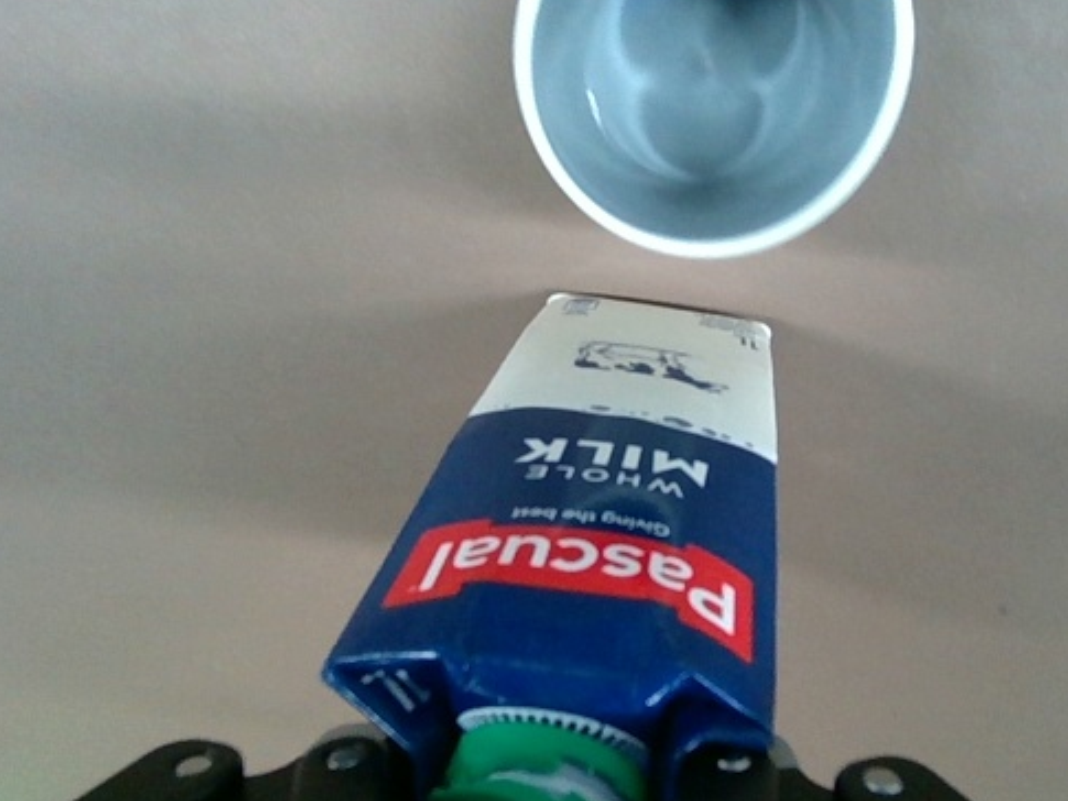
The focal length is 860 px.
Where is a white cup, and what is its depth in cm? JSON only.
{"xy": [716, 20], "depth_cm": 25.5}
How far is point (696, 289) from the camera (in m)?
0.289
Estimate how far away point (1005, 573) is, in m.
0.319
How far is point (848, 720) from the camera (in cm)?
34.8
